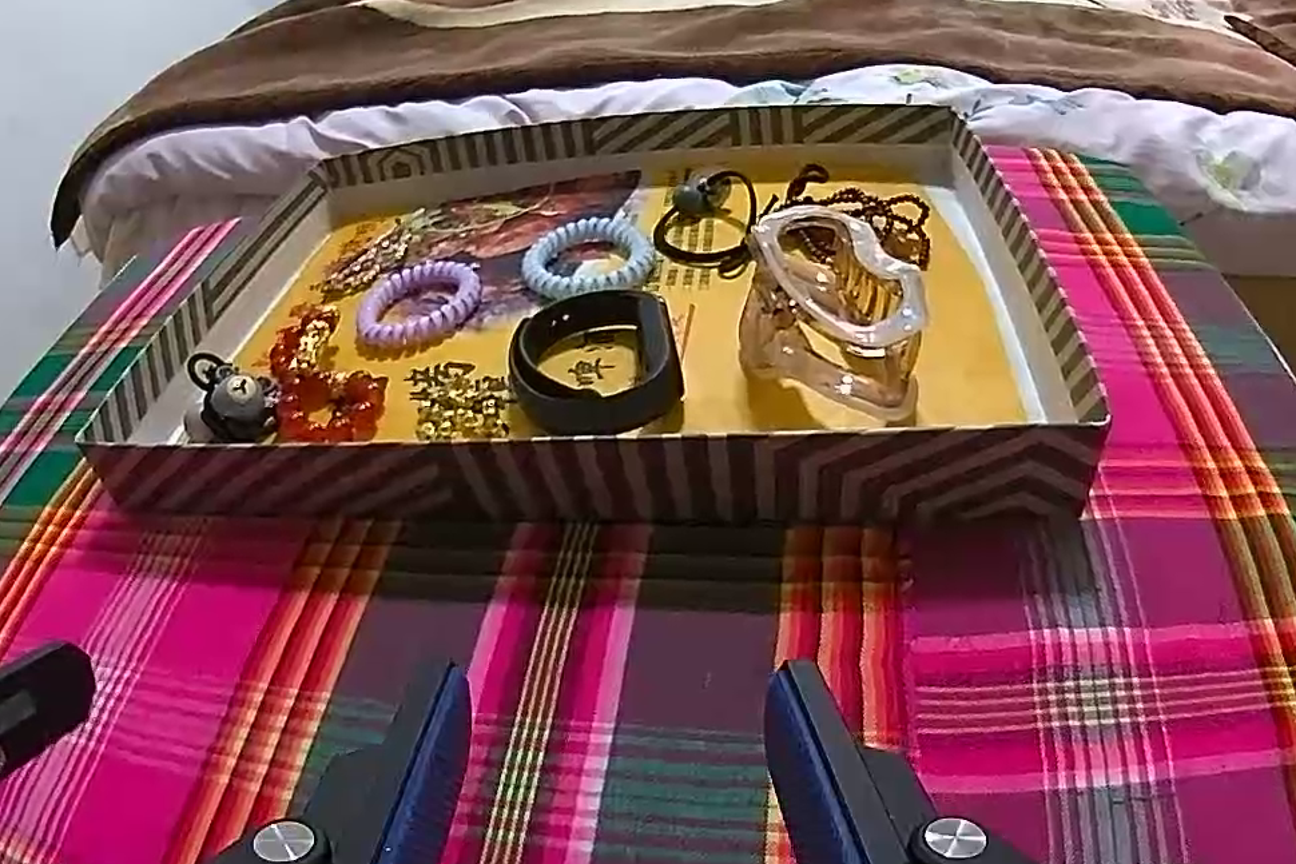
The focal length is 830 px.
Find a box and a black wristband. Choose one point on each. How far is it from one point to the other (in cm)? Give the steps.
Box: at (1029, 464), depth ≈ 18.9 cm
Black wristband: at (561, 409), depth ≈ 24.3 cm
Gap across the image ≈ 12.2 cm
Depth gap = 24.3 - 18.9 = 5.4 cm
Total distance = √(gap across the image² + depth gap²) = √(12.2² + 5.4²) = 13.3 cm
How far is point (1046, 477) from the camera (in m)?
0.193
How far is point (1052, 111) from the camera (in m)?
0.526
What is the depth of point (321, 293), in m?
0.356
